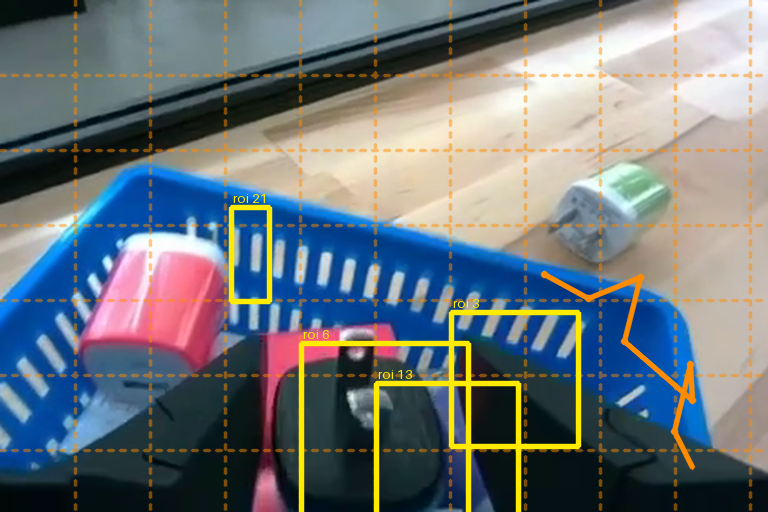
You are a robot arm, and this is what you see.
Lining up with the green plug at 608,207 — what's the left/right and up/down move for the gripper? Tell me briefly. Shift 10.2 centimeters to the right and 0.4 centimeters up.
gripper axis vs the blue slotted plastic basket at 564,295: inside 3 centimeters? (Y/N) N
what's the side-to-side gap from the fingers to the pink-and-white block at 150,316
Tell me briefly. My estimate is 4.9 centimeters to the left.
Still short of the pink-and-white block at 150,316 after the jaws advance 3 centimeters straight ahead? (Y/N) N
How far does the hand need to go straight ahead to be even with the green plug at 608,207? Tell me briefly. 10.6 centimeters from the fingertips.
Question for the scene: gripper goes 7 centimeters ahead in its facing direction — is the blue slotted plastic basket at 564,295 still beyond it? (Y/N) N
